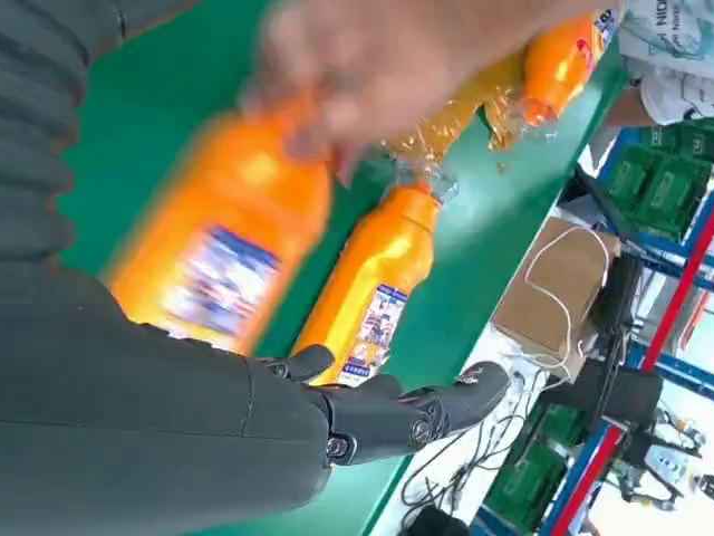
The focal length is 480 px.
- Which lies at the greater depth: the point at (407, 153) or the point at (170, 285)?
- The point at (407, 153).
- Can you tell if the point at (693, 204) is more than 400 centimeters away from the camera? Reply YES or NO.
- NO.
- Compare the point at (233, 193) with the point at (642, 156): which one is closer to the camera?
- The point at (233, 193).
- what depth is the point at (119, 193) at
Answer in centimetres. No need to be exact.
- About 30 centimeters.
